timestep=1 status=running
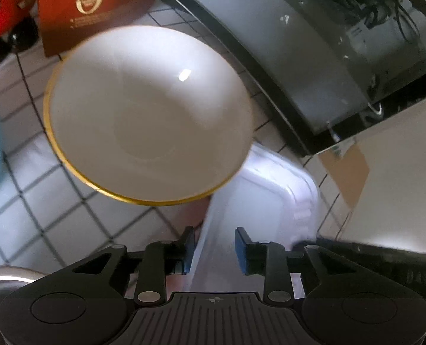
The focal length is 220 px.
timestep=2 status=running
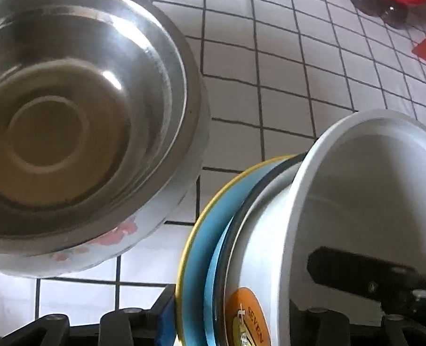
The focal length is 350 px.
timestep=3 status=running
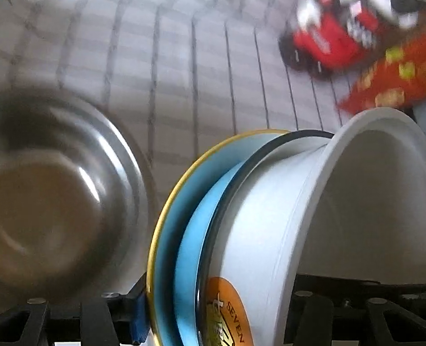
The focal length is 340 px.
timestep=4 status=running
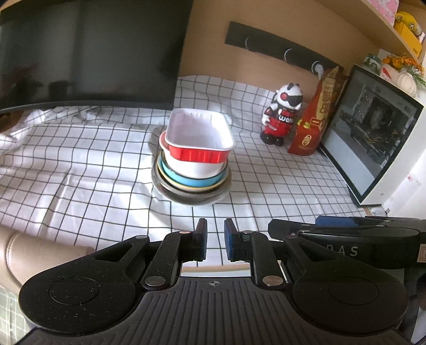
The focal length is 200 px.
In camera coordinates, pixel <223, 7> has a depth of 46 centimeters.
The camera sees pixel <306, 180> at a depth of 63 centimeters.
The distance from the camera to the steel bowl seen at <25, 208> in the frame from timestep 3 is 23 centimeters.
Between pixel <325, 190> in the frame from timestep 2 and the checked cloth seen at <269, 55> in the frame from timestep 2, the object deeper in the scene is the checked cloth seen at <269, 55> in the frame from timestep 2.
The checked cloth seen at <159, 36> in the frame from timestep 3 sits 37 centimeters from the camera.
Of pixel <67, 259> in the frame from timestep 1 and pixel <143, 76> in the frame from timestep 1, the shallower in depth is pixel <67, 259> in the frame from timestep 1.
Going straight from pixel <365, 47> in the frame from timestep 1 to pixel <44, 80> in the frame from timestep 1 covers 32 centimeters.
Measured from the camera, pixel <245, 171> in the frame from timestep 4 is 59 centimeters away.
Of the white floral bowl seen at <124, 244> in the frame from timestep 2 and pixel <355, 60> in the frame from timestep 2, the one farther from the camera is pixel <355, 60> in the frame from timestep 2.
